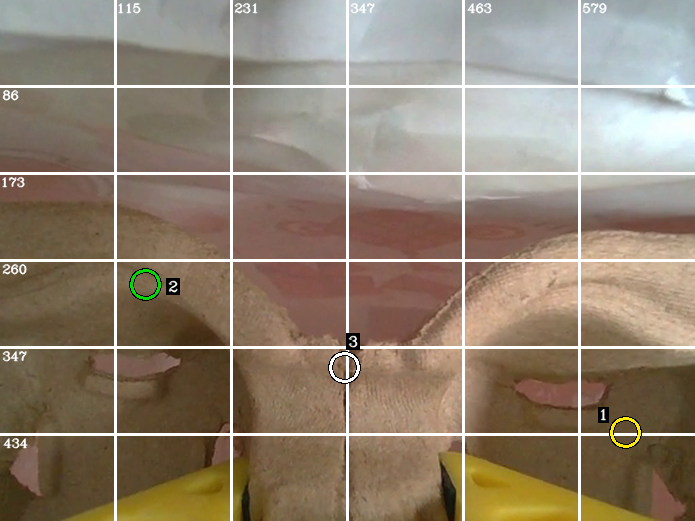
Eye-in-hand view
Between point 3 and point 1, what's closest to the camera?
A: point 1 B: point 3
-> B
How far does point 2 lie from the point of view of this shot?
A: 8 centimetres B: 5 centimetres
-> A
